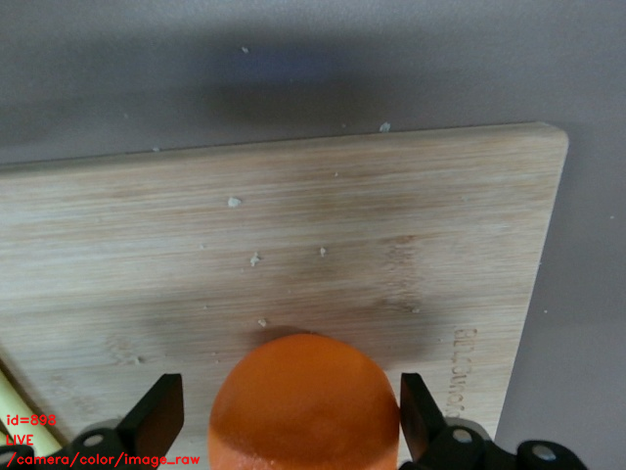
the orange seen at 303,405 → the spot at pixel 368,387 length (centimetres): 2.5
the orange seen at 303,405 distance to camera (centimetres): 12.6
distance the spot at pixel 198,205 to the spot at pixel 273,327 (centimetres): 6.2
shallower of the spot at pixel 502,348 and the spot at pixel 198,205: spot at pixel 198,205
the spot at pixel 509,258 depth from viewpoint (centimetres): 14.7
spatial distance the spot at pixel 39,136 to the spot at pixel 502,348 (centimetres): 20.6
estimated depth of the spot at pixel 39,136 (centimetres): 13.3
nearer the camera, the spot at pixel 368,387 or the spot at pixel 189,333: spot at pixel 368,387
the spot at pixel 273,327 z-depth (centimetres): 16.1
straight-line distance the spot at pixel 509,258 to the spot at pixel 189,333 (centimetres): 13.5
